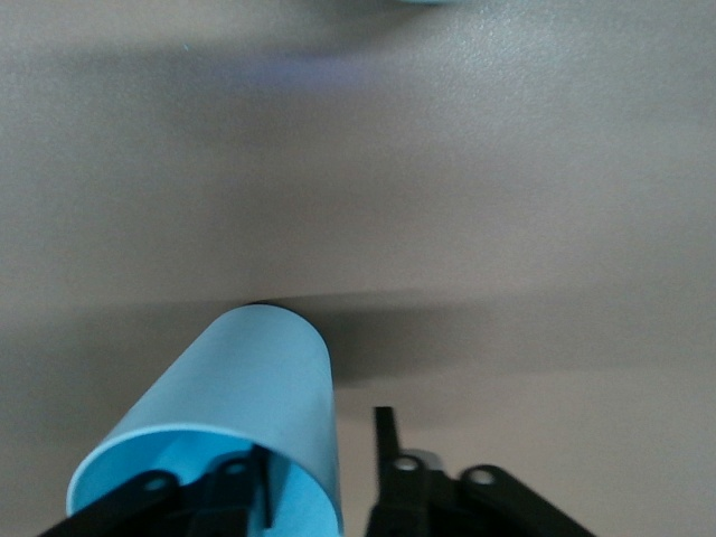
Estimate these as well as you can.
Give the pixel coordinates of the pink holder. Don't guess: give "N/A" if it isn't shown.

N/A

